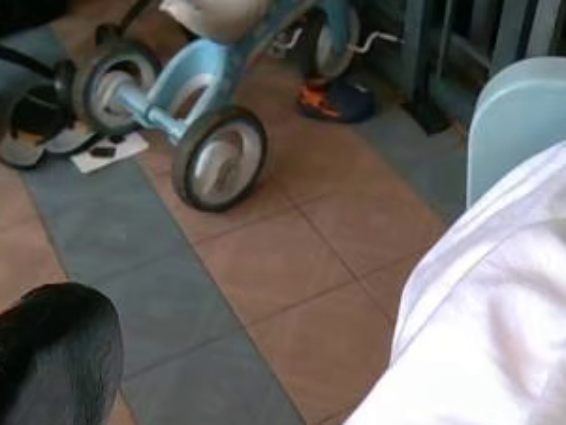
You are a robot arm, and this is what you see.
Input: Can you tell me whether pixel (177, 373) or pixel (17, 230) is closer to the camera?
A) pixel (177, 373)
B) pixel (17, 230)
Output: A) pixel (177, 373)
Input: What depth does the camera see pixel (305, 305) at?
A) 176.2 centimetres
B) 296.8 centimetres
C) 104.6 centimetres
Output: C) 104.6 centimetres
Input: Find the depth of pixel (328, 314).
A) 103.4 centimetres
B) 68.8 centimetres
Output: A) 103.4 centimetres
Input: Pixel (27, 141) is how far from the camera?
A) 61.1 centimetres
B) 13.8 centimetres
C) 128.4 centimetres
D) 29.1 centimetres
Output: C) 128.4 centimetres
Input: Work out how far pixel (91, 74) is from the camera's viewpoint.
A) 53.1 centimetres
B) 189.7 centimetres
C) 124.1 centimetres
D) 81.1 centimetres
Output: C) 124.1 centimetres
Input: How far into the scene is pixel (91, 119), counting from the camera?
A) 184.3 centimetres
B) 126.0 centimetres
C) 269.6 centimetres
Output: B) 126.0 centimetres
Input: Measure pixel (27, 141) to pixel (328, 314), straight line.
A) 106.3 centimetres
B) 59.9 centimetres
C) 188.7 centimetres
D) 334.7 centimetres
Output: B) 59.9 centimetres
